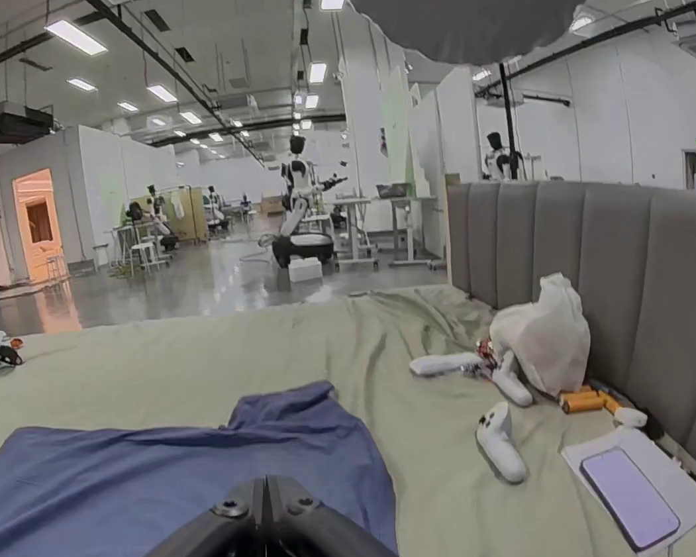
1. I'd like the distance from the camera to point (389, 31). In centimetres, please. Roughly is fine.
116
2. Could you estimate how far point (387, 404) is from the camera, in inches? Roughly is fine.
24
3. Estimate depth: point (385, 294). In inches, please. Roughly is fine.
47
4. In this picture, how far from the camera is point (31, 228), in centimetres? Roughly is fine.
543
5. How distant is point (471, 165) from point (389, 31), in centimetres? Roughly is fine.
180
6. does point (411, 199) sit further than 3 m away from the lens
yes
